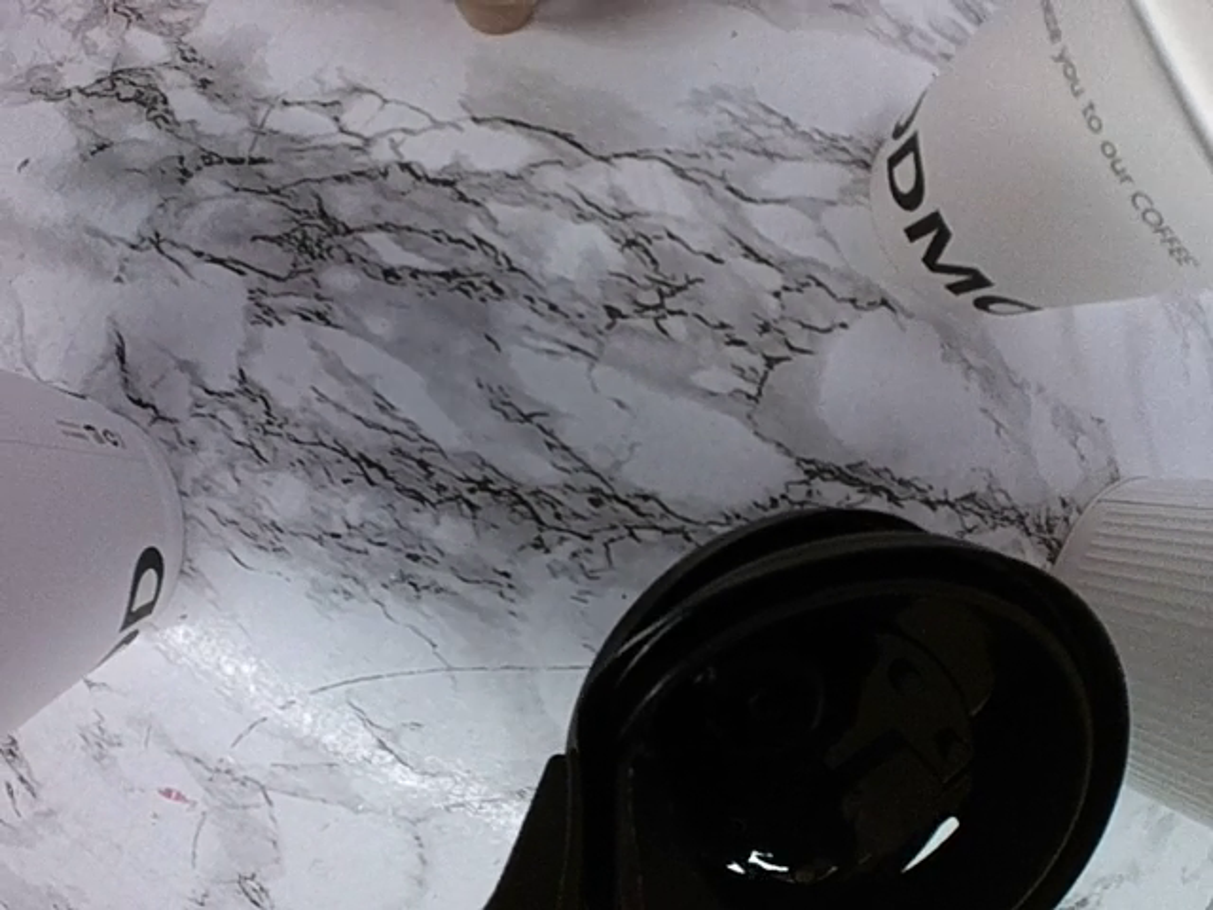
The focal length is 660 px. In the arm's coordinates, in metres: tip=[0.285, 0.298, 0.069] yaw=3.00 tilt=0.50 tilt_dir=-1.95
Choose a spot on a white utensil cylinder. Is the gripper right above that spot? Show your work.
White utensil cylinder: pixel (1134, 558)
Spot straight below the gripper: (598, 781)
Error right in the picture ≈ 0.163 m
Error up in the picture ≈ 0.021 m
Picture right, in the arm's axes = (cos(yaw), sin(yaw)) = (cos(3.00), sin(3.00)) = (-0.990, 0.141)
Picture up, in the arm's axes = (-sin(yaw), cos(yaw)) = (-0.141, -0.990)
Move = error right × picture right + error up × picture up = 0.163 × (-0.990, 0.141) + 0.021 × (-0.141, -0.990) = (-0.164, 0.002) m
Target = tip + move = (0.285, 0.298) + (-0.164, 0.002) = (0.121, 0.300) m
Distance to move = √((-0.164)² + 0.002²) = 0.164 m
Lined up (within 0.02 m)? 0.164 ≥ 0.02, so no
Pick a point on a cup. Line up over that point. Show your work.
Cup: pixel (1043, 181)
Spot straight below the gripper: (598, 781)
Error right in the picture ≈ 0.085 m
Error up in the picture ≈ 0.102 m
Picture right, in the arm's axes = (cos(yaw), sin(yaw)) = (cos(3.00), sin(3.00)) = (-0.990, 0.141)
Picture up, in the arm's axes = (-sin(yaw), cos(yaw)) = (-0.141, -0.990)
Move = error right × picture right + error up × picture up = 0.085 × (-0.990, 0.141) + 0.102 × (-0.141, -0.990) = (-0.099, -0.089) m
Target = tip + move = (0.285, 0.298) + (-0.099, -0.089) = (0.186, 0.209) m
Distance to move = √((-0.099)² + (-0.089)²) = 0.133 m
Lined up to begin with (within 0.02 m)? 0.133 ≥ 0.02, so no
